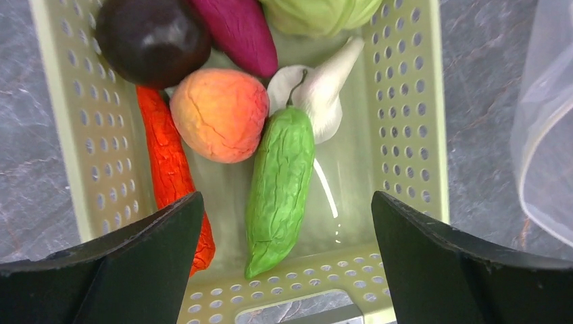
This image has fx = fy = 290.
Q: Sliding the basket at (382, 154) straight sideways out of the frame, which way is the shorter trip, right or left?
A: right
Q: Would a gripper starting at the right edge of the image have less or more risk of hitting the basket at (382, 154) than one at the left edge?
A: more
